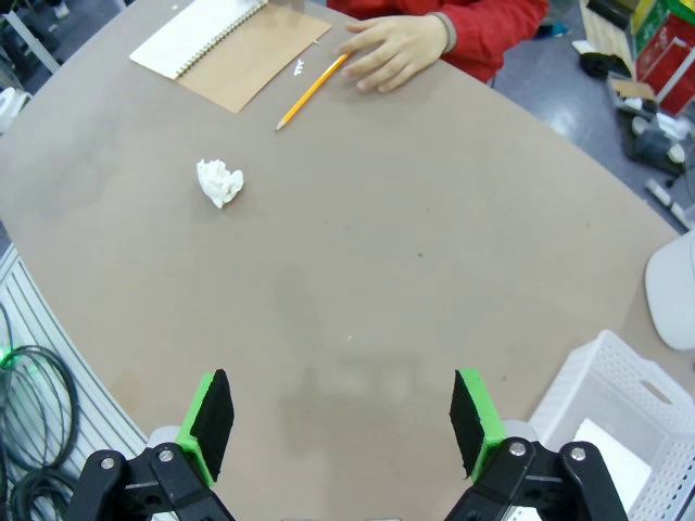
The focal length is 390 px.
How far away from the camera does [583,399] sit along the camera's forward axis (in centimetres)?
35.1

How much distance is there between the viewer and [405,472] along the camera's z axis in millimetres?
348

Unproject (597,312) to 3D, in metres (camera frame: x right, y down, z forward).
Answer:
(0.279, 0.046, 0.376)

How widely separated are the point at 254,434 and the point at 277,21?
0.574m

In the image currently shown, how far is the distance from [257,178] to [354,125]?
0.132 meters

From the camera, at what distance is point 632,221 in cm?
40.2

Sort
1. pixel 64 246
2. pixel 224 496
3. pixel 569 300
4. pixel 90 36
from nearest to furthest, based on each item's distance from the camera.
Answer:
1. pixel 224 496
2. pixel 569 300
3. pixel 64 246
4. pixel 90 36

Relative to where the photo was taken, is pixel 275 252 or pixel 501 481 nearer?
pixel 501 481

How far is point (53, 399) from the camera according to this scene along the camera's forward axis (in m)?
0.519

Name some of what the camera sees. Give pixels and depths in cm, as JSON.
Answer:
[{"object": "wad", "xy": [220, 181], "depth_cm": 42.9}]

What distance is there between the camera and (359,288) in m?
0.401

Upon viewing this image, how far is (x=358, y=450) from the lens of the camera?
1.169 feet

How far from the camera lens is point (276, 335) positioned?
392mm

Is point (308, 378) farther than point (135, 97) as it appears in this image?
No

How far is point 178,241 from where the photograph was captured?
0.428 meters

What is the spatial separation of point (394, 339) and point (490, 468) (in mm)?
302

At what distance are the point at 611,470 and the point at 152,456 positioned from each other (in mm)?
449

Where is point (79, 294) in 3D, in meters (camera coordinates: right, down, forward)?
(-0.335, 0.030, 0.417)
